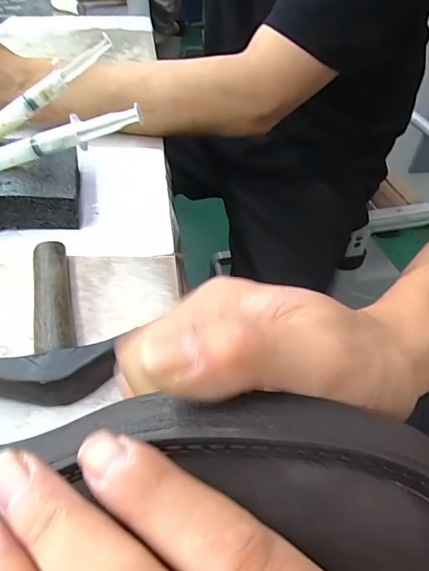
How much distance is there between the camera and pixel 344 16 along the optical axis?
0.449 m

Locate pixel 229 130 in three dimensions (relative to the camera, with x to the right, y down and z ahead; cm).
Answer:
(1.5, -16.6, 48.5)

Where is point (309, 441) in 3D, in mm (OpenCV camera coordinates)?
(28, 47, 133)

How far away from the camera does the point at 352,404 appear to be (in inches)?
5.88

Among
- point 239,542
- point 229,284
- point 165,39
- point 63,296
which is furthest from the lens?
point 165,39

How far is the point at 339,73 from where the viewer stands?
50.1 centimetres

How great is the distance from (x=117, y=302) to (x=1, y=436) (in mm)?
114

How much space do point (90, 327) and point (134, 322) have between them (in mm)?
29

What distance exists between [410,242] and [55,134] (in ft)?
3.254

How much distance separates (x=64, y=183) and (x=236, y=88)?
0.676ft

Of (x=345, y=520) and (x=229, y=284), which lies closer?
(x=345, y=520)

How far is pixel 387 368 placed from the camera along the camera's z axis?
161 mm

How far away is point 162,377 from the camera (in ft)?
0.433

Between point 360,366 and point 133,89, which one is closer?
point 360,366

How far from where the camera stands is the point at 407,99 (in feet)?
2.172

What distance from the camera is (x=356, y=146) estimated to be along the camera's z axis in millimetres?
728

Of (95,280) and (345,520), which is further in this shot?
(95,280)

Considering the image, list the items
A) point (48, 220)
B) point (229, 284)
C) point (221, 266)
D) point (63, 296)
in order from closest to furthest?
point (229, 284)
point (63, 296)
point (48, 220)
point (221, 266)

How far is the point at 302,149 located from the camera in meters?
0.729

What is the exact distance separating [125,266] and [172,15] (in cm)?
239.8

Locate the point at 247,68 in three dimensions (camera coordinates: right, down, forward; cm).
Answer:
(3.3, -21.6, 45.6)

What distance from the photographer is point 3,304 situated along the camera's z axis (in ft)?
1.010

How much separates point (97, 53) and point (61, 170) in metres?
0.112
